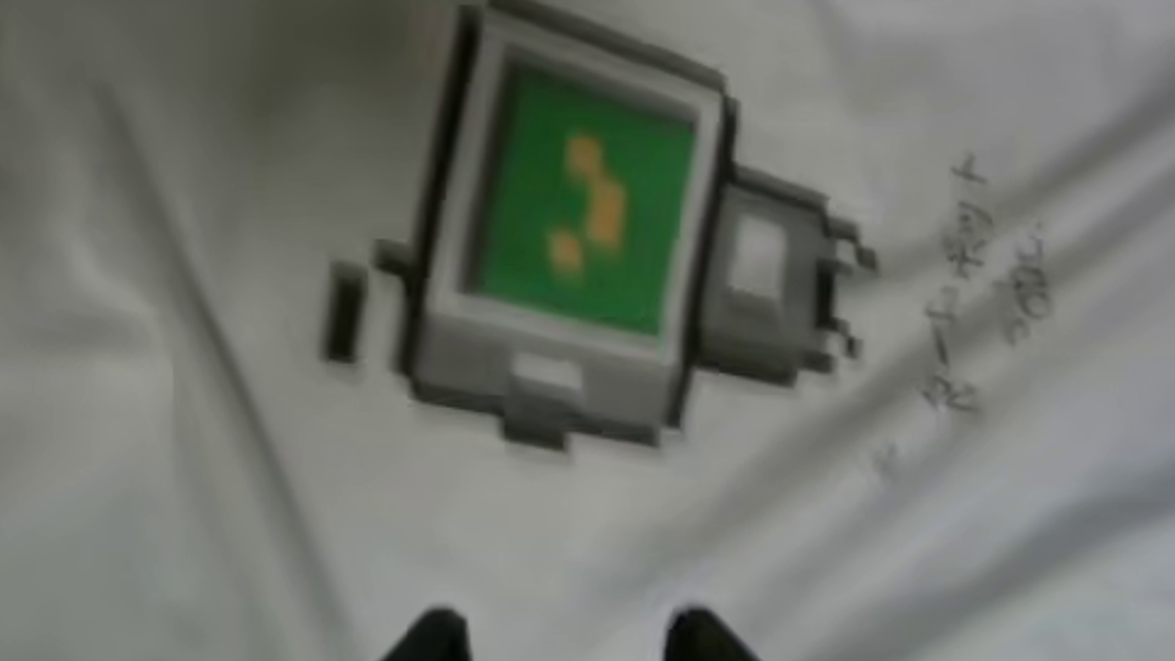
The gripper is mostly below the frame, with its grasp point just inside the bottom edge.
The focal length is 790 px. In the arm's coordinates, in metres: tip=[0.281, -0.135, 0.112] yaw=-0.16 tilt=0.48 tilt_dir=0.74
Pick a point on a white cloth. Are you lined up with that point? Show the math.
White cloth: pixel (1027, 581)
Going straight down, the gripper lands at: (425, 453)
Error right in the image ≈ 0.209 m
Error up in the image ≈ -0.055 m
Image right, in the arm's axes = (cos(yaw), sin(yaw)) = (cos(-0.16), sin(-0.16)) = (0.987, -0.159)
Image up, in the arm's axes = (-sin(yaw), cos(yaw)) = (0.159, 0.987)
Move = error right · image right + error up · image up = 0.209 · (0.987, -0.159) + (-0.055) · (0.159, 0.987) = (0.198, -0.088) m
New position = tip + move = (0.281, -0.135) + (0.198, -0.088) = (0.479, -0.223) m
Length of the move = √(0.198² + (-0.088)²) = 0.217 m
Lined up (within 0.02 m)? 0.217 ≥ 0.02, so no
